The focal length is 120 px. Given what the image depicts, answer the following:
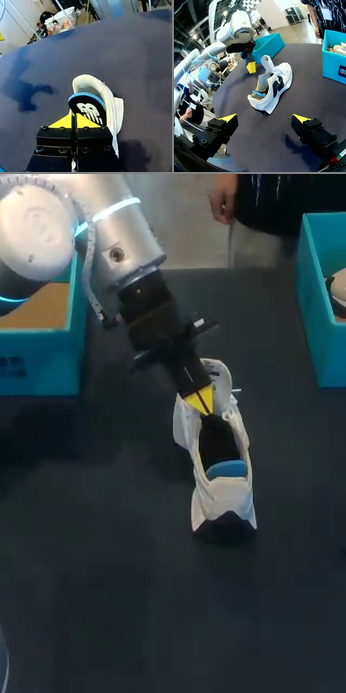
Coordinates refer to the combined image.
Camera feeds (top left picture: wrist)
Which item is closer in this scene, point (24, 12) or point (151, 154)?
point (151, 154)

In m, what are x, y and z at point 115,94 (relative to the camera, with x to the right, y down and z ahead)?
(0.070, 0.021, 0.290)

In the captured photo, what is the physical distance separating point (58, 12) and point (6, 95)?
8.292ft

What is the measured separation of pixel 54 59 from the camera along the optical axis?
0.461m

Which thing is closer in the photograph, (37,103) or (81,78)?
(81,78)

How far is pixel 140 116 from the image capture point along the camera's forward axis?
0.239m

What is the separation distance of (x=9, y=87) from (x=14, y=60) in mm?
215

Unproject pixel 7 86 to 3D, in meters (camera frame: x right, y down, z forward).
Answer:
(-0.374, 0.013, 0.508)

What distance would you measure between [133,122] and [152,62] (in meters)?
0.160

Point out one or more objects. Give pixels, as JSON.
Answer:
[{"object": "white shoe", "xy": [115, 113]}]

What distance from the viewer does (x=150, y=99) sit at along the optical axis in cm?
24.7

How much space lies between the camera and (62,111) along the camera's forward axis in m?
0.326

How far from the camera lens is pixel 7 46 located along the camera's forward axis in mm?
1921

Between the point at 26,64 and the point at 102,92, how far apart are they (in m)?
0.474

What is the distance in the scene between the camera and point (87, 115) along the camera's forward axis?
0.699 feet

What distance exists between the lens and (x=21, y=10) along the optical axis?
2.000 m

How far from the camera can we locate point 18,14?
1.949 metres

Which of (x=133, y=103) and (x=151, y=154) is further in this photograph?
(x=133, y=103)
